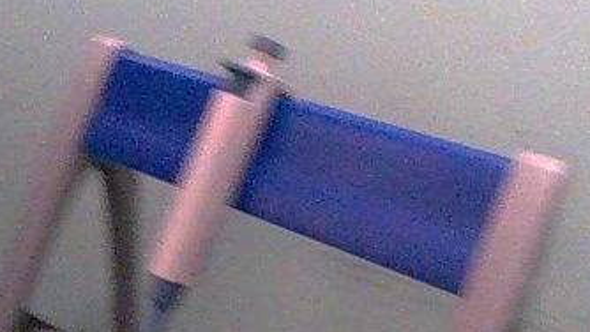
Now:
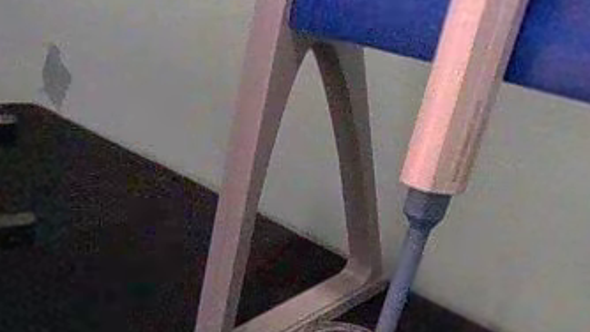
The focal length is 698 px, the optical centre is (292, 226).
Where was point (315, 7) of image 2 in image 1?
[104, 138]
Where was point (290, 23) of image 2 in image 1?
[81, 147]
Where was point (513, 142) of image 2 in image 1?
[253, 266]
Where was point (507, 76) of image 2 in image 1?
[234, 205]
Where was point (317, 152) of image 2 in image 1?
[93, 262]
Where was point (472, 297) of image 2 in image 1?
out of view
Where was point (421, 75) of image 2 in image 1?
hidden
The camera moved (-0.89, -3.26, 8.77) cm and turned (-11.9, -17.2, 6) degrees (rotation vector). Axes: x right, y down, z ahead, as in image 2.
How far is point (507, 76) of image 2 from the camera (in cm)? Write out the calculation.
Match in image 1: (234, 205)
Lens distortion: small
Corrected for the turn = (234, 205) rotated by (11.9, 17.2, -6) degrees = (438, 49)
Shift in x = 438 - 507 = -69 px
Pixels from centre = 438 - 292 = 146 px
Depth = (focal length * move right - pixels from centre * move ahead) / shift = (698 * (-0.89) - 146 * 8.77) / (-69) = (-621.22 - 1280.42) / (-69) = -1901.64 / (-69) = 27.6 cm
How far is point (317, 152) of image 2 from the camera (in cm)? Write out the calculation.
Match in image 1: (93, 262)
Lens distortion: small
Corrected for the turn = (93, 262) rotated by (11.9, 17.2, -6) degrees = (304, 126)
Shift in y = 126 - 152 = -26 px
Pixels from centre = 126 - 226 = -100 px
Depth = (focal length * move down - pixels from centre * move ahead) / shift = (698 * (-3.26) - (-100) * 8.77) / (-26) = (-2275.48 - (-877)) / (-26) = -1398.48 / (-26) = 53.8 cm
